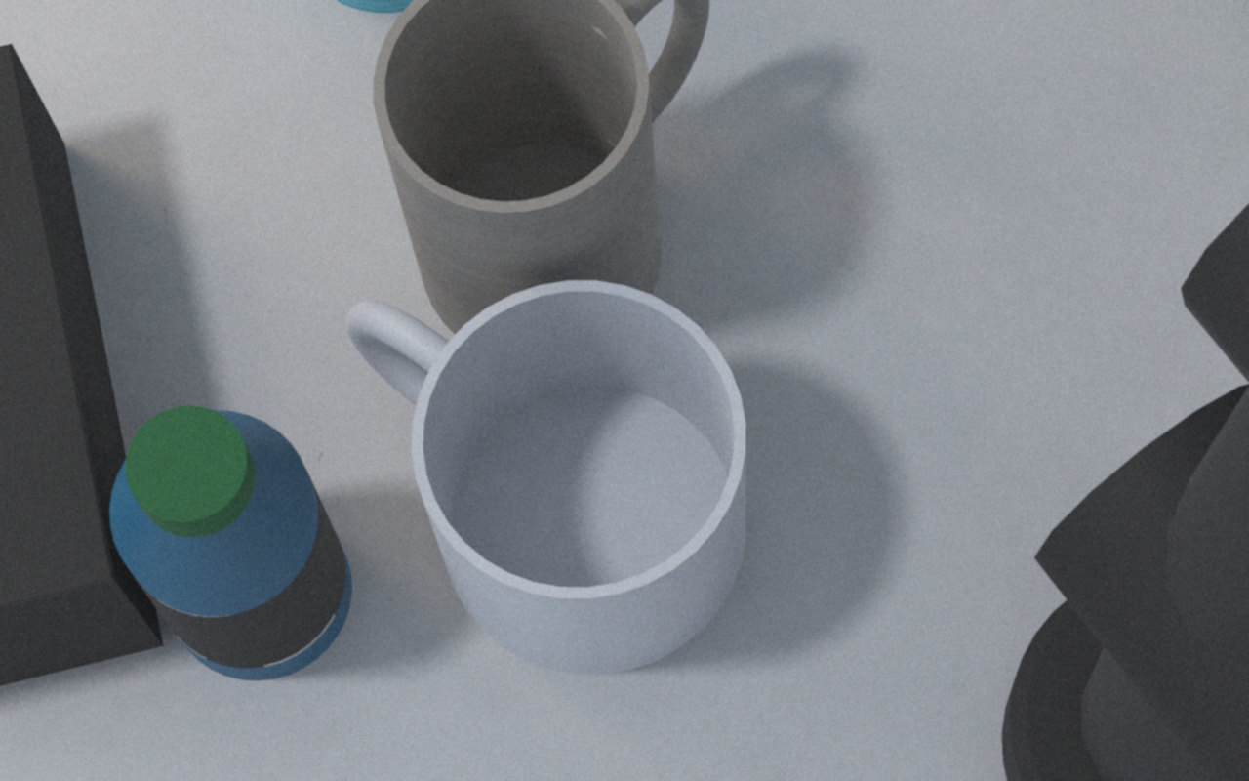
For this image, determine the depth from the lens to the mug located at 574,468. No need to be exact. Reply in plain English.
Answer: The mug located at 574,468 has a depth from the camera of 85 cm.
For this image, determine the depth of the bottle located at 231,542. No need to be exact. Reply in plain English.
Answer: The bottle located at 231,542 has a depth from the camera of 75 cm.
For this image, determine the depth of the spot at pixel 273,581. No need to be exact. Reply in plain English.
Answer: The spot at pixel 273,581 has a depth from the camera of 76 cm.
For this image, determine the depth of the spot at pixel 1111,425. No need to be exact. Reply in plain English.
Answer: The spot at pixel 1111,425 has a depth from the camera of 85 cm.
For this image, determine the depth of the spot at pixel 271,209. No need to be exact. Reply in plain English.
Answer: The spot at pixel 271,209 has a depth from the camera of 88 cm.
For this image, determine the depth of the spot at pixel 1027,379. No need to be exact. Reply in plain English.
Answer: The spot at pixel 1027,379 has a depth from the camera of 85 cm.
